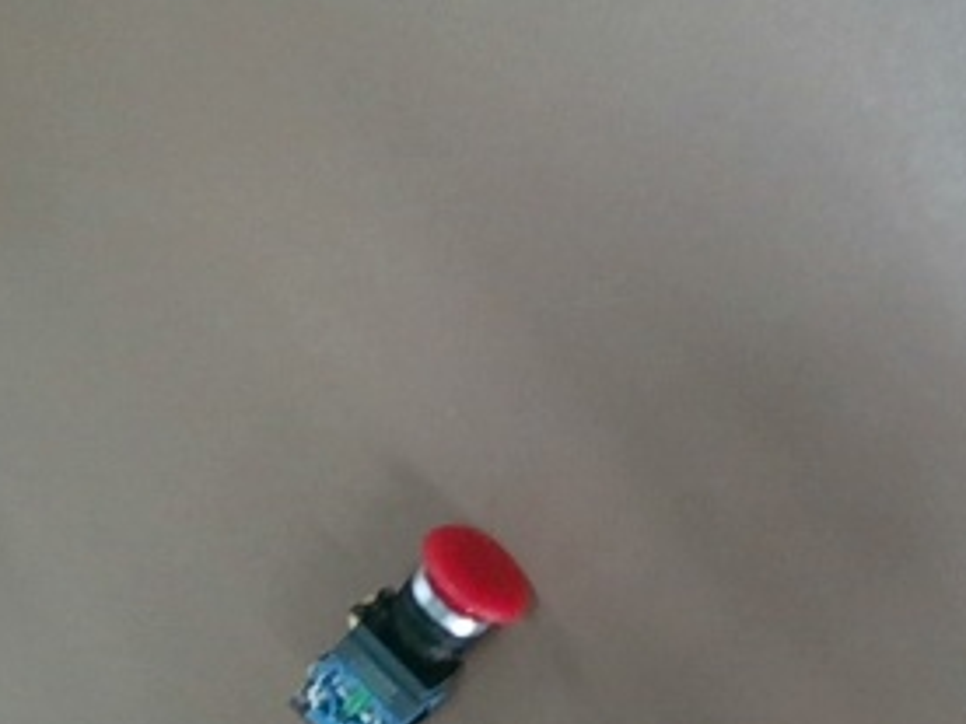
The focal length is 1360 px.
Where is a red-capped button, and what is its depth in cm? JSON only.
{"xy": [470, 575], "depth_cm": 41.8}
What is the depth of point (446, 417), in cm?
43.9
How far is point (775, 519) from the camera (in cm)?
41.9
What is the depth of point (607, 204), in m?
0.420
